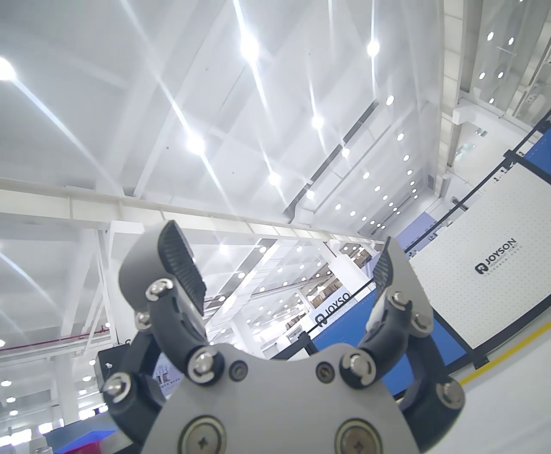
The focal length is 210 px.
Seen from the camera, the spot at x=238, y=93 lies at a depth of 6.06 metres.
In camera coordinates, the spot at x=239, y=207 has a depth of 9.29 metres.
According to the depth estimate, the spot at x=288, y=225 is 11.31 metres from the camera.
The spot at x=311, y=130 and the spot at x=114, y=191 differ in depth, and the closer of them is the spot at x=114, y=191.
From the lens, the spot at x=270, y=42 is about 5.50 metres away.
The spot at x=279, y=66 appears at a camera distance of 6.07 metres.
